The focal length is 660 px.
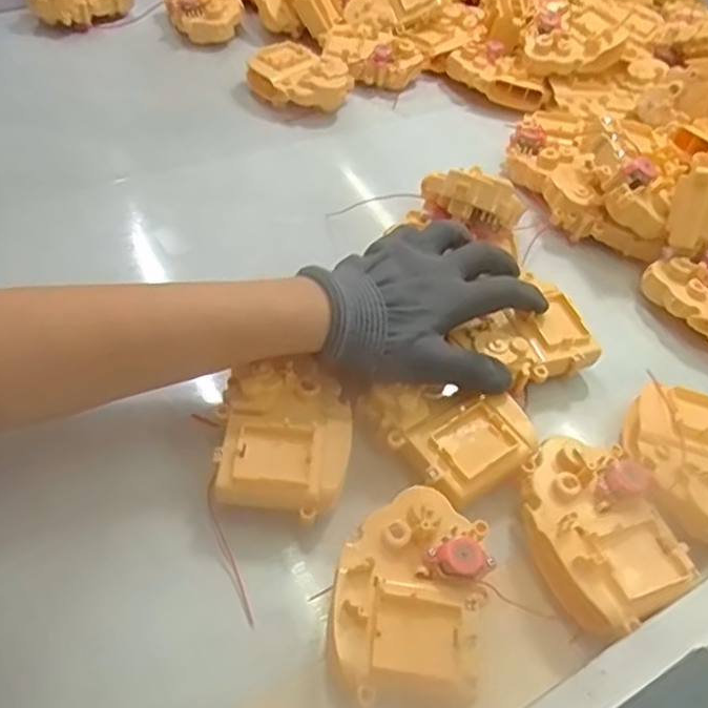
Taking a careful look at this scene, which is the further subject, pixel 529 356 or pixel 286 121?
pixel 286 121

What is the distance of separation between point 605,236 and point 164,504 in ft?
1.23

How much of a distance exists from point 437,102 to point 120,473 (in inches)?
18.20

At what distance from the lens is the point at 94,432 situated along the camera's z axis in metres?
0.39

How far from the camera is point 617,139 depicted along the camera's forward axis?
49.0cm

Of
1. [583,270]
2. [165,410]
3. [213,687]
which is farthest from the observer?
[583,270]

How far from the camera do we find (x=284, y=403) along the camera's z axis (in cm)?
36.9

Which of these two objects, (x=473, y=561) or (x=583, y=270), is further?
(x=583, y=270)

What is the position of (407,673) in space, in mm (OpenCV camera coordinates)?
(23, 138, 286)

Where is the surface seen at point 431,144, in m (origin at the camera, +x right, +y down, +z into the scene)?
(0.071, -0.192, 0.607)

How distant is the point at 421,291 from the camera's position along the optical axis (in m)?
0.37

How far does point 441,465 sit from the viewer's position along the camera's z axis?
0.35 meters

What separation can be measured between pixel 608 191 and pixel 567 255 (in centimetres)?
5.6

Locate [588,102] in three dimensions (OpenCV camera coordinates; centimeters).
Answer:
(21.6, -23.2, 61.2)

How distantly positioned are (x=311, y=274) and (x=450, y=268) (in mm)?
84

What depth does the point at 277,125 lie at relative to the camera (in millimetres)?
603

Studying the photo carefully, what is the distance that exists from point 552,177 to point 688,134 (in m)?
0.12

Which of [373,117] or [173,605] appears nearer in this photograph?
[173,605]

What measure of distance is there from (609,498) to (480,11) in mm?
560

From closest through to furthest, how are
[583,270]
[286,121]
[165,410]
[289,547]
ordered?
[289,547]
[165,410]
[583,270]
[286,121]

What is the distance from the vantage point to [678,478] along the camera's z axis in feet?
1.17

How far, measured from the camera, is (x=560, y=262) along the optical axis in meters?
0.51

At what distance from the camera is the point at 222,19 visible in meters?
0.66
